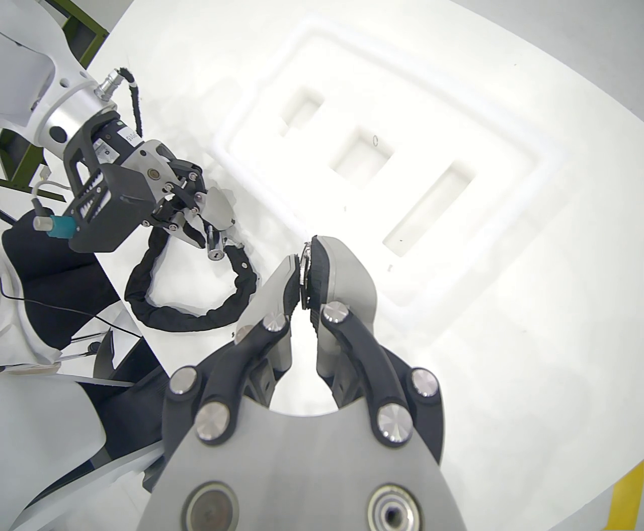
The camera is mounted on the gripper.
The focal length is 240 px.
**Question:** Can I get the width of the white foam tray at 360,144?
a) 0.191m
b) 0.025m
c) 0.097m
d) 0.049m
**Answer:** a)

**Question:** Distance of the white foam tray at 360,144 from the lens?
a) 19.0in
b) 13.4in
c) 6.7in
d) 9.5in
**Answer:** d)

